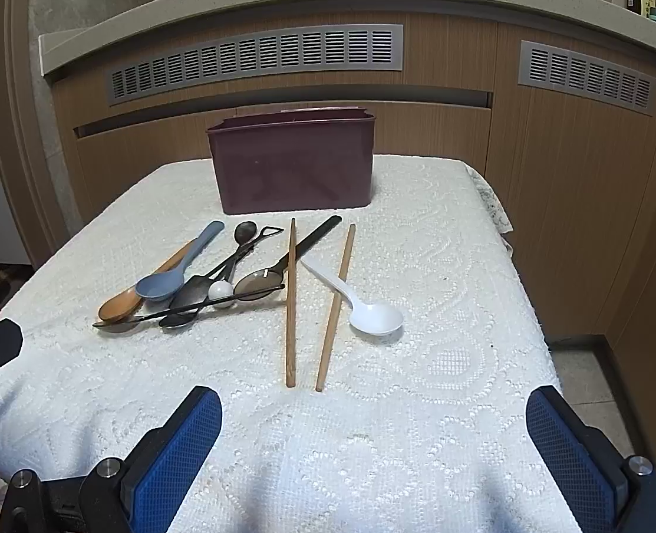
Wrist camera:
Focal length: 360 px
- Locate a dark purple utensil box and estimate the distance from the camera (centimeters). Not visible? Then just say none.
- (295,161), 38.8 cm
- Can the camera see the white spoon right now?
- yes
